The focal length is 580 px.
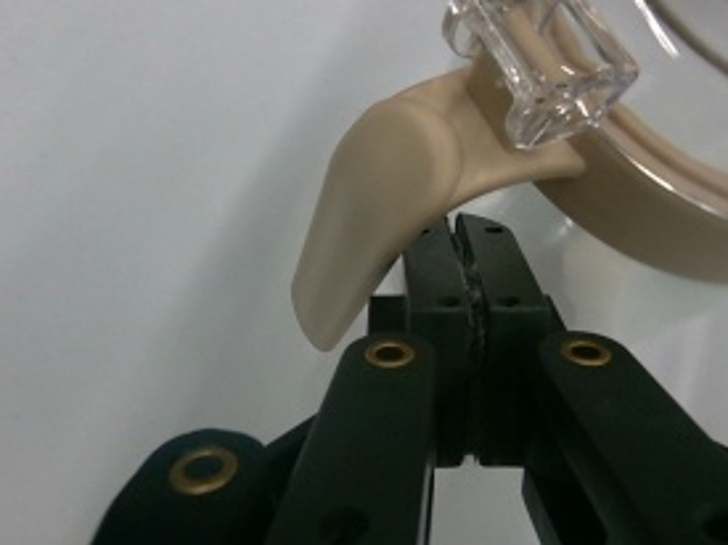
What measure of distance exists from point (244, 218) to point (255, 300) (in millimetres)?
24

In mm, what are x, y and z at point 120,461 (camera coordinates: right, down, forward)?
(-55, 43, 134)

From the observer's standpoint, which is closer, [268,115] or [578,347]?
[578,347]

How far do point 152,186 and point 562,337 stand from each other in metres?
0.123

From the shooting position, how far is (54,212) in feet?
0.505

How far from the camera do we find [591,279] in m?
0.175

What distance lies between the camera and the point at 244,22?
0.623ft

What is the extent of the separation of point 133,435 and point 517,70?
0.114m

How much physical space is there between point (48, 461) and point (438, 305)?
0.100 m

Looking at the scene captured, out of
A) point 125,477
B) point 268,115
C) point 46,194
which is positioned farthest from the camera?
point 268,115

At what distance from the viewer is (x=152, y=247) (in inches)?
6.10

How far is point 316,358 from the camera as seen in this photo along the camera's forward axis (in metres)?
0.151

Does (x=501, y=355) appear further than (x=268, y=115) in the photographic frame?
No

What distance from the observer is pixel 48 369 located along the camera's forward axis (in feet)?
0.456

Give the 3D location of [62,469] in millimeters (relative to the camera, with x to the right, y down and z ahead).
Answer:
(-66, 43, 132)

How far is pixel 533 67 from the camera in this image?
0.274 feet

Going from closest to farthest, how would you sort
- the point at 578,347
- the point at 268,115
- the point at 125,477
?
the point at 578,347 < the point at 125,477 < the point at 268,115

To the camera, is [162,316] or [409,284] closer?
[409,284]

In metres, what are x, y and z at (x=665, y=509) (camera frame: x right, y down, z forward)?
(0.027, 0.021, 0.049)

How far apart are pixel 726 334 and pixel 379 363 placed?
0.153m

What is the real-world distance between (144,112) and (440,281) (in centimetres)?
11.8

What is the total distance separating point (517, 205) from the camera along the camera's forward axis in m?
0.181

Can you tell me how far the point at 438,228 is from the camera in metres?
0.117
